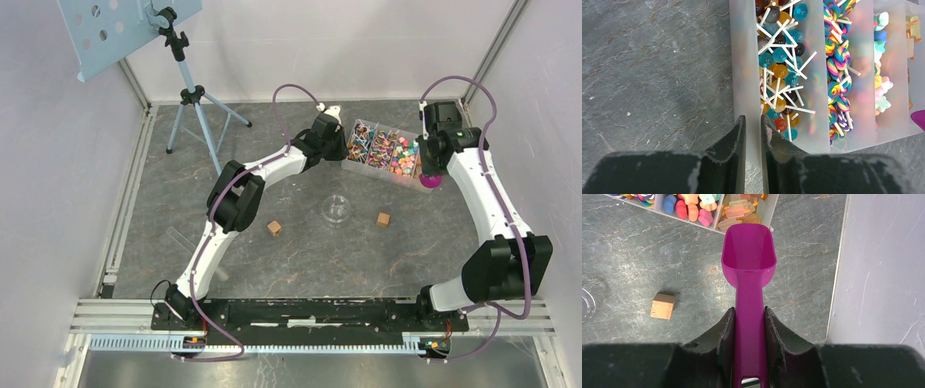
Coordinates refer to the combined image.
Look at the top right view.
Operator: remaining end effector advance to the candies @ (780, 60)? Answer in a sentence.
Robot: Measured along the approach axis, the fingertips are short of the candies @ (780, 60) by 4.6cm.
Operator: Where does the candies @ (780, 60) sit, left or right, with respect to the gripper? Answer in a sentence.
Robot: Aligning the TCP with the candies @ (780, 60) requires a shift to the right.
